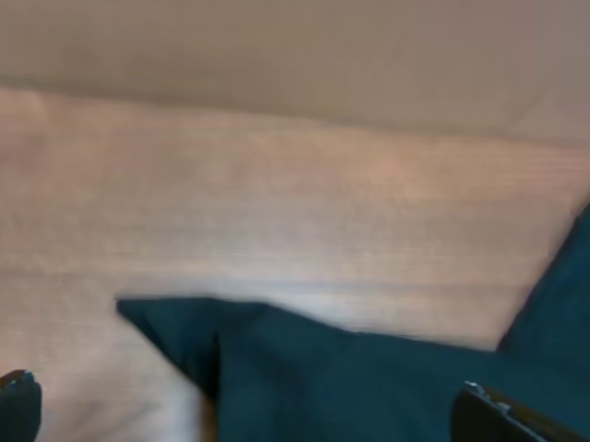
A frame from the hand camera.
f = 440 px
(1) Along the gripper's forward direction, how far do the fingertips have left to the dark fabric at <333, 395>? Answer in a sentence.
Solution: Only counting the approach direction, the dark fabric at <333, 395> is forward of the fingertip plane by 155 millimetres.
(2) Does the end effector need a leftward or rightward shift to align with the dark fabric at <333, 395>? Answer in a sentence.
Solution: The dark fabric at <333, 395> is positioned to the gripper's right.
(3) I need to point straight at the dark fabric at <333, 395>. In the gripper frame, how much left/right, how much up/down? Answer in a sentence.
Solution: The alignment correction needed for the dark fabric at <333, 395> in the end effector's frame is 59 millimetres to the right and 158 millimetres down.
